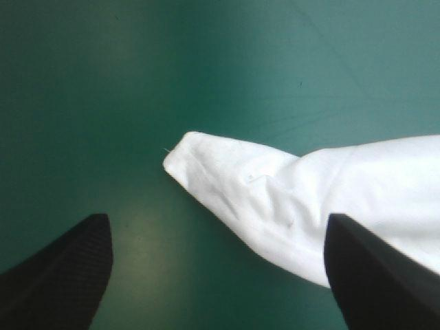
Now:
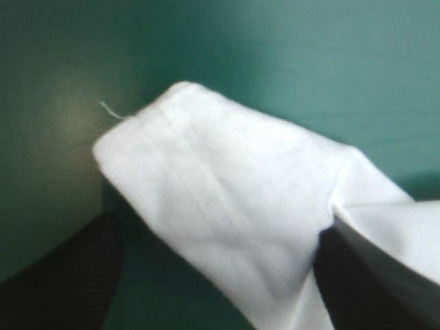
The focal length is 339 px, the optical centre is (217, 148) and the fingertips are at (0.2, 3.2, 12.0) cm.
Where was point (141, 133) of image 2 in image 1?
[176, 154]
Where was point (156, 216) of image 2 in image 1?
[187, 185]
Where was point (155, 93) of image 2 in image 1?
[178, 139]
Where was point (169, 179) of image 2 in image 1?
[188, 169]
